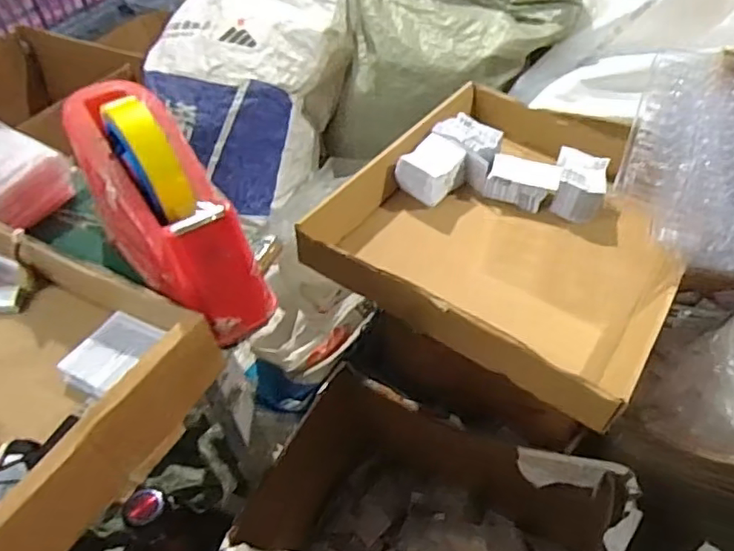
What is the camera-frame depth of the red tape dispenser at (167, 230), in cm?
40.1
